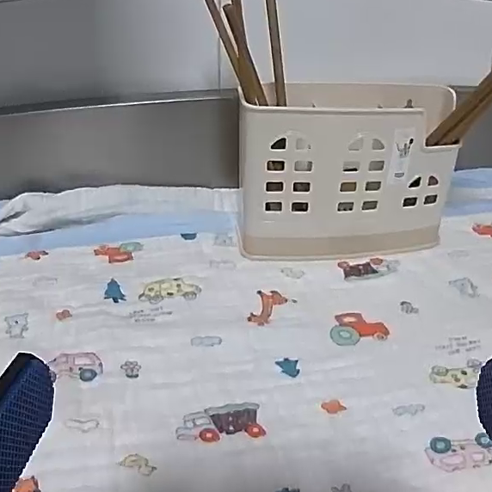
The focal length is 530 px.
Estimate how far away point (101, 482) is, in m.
0.267
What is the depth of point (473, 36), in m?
0.567
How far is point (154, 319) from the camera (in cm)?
39.4
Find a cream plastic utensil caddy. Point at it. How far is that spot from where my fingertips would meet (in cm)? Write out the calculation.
Where the fingertips would meet: at (264, 346), depth ~ 13.1 cm
Cream plastic utensil caddy: at (342, 175), depth ~ 43.5 cm
Ahead = object depth - fingertip depth = 43.5 - 13.1 = 30.4 cm
Right of the fingertips ~ 6.4 cm
Down from the fingertips ~ -6.2 cm
Straight-line distance = sqrt(ahead**2 + right**2 + down**2) = sqrt(30.4**2 + 6.4**2 + (-6.2)**2) = 31.7 cm
